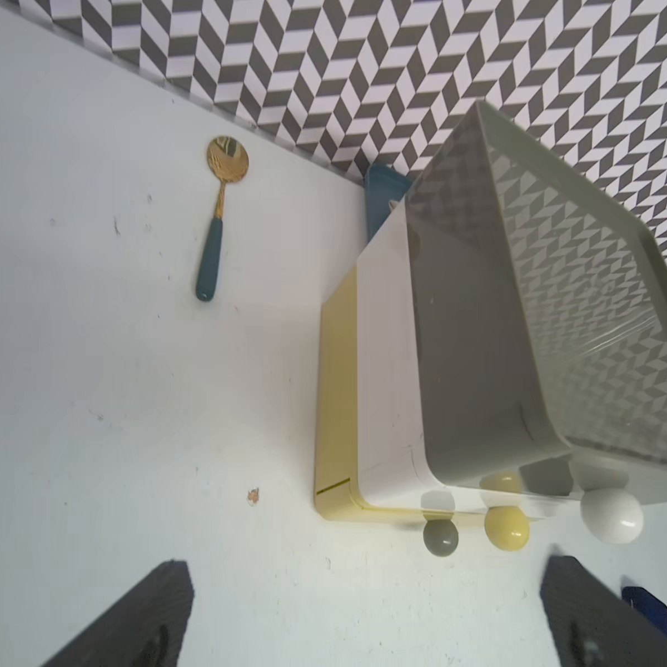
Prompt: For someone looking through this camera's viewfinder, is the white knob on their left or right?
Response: Right.

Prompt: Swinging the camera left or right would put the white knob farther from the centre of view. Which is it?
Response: Left.

